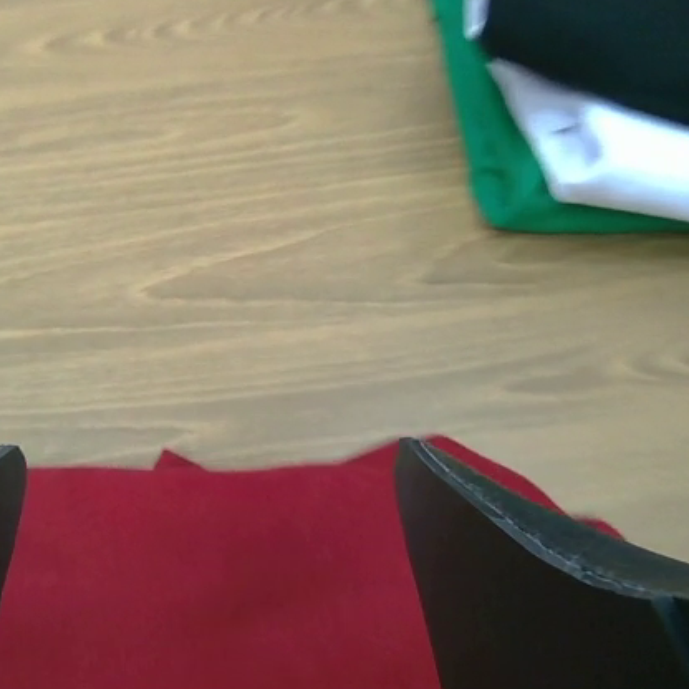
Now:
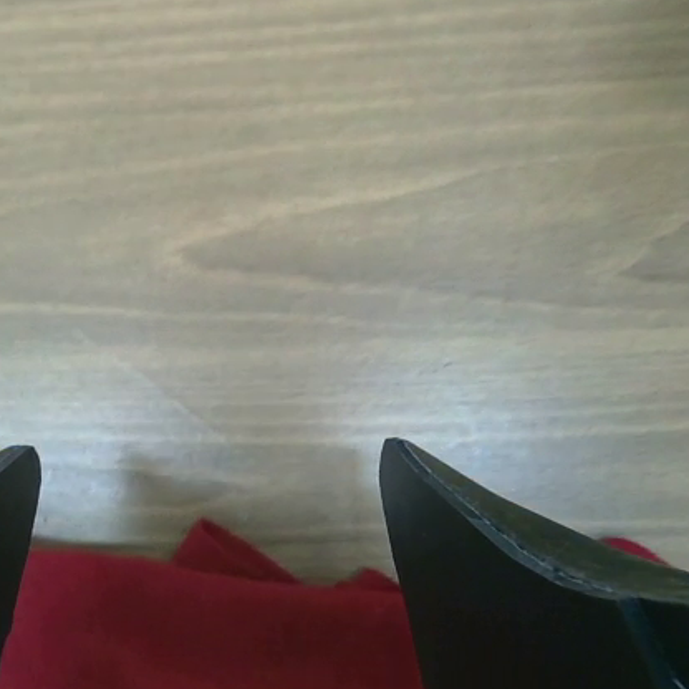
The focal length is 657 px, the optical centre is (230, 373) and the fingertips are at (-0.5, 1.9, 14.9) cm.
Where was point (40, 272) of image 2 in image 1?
[53, 309]
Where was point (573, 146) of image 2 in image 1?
[382, 212]
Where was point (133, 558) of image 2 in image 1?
[123, 471]
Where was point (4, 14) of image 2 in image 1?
[25, 160]
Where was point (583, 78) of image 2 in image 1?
[384, 174]
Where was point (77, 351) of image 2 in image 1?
[80, 356]
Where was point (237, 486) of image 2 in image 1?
[189, 429]
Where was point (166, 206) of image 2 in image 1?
[133, 264]
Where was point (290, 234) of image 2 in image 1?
[213, 274]
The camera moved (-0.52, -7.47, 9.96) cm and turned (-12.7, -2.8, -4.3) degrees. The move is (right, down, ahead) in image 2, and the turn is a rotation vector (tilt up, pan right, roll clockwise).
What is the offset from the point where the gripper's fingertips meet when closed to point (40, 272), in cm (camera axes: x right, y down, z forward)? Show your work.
Match in image 1: (53, 309)
Lens distortion: small
With the camera's turn undone = (53, 309) rotated by (12.7, 2.8, 4.3) degrees = (90, 145)
Disparity in y = 145 - 272 = -127 px
Pixels from centre = 145 - 373 = -228 px
Depth = (focal length * move down - pixels from centre * move ahead) / disparity = (657 * (-7.47) - (-228) * 9.96) / (-127) = (-4907.79 - (-2270.88)) / (-127) = -2636.91 / (-127) = 20.8 cm
Right of the camera = (x - centre x) * depth / focal length = (40 - 230) * 20.8 / 657 = -6.0 cm
Down from the camera = (y - centre y) * depth / focal length = (272 - 373) * 20.8 / 657 = -3.2 cm
From the fingertips = (right, down, depth) - fingertips = (-6.0, -3.2, 20.8) - (-0.5, 1.9, 14.9) = (-5.5, -5.1, 5.9) cm
Would the fingertips close on that exact spot? no
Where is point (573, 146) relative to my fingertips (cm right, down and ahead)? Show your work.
Match in image 1: (382, 212)
Lens distortion: small
With the camera's turn undone = (382, 212) rotated by (12.7, 2.8, 4.3) degrees = (449, 57)
Disparity in x = 449 - 573 = -124 px
Pixels from centre = 449 - 230 = 219 px
Depth = (focal length * move right - pixels from centre * move ahead) / disparity = (657 * (-0.52) - 219 * 9.96) / (-124) = (-341.64 - 2181.24) / (-124) = -2522.88 / (-124) = 20.3 cm
Right of the camera ≈ 10.8 cm
Down from the camera ≈ -7.1 cm
From the fingertips = (right, down, depth) - fingertips = (10.8, -7.1, 20.3) - (-0.5, 1.9, 14.9) = (11.3, -9.0, 5.4) cm
Would the fingertips close on that exact spot? no
